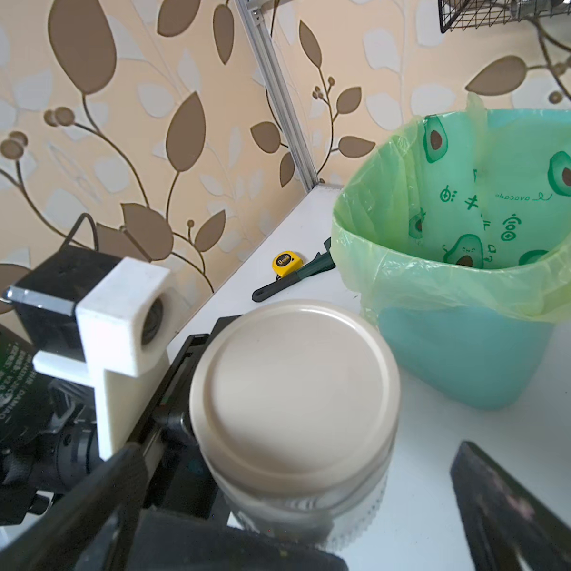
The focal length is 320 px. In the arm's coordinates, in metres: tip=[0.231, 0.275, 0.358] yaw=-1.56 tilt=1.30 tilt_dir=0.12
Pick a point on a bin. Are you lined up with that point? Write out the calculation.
Bin: pixel (472, 365)
Where the gripper would land if lowered straight down: below the image
Offset right in the image ≈ 0.099 m
Offset up in the image ≈ 0.149 m
Image right, in the arm's axes = (cos(yaw), sin(yaw)) = (cos(-1.56), sin(-1.56)) = (0.011, -1.000)
Image up, in the arm's axes = (-sin(yaw), cos(yaw)) = (1.000, 0.011)
Move = offset right * image right + offset up * image up = 0.099 * (0.011, -1.000) + 0.149 * (1.000, 0.011) = (0.150, -0.097) m
New position = tip + move = (0.231, 0.275) + (0.150, -0.097) = (0.381, 0.178) m
Length of the move = sqrt(0.150^2 + (-0.097)^2) = 0.179 m
Lined up (within 0.02 m)? 0.179 >= 0.02, so no
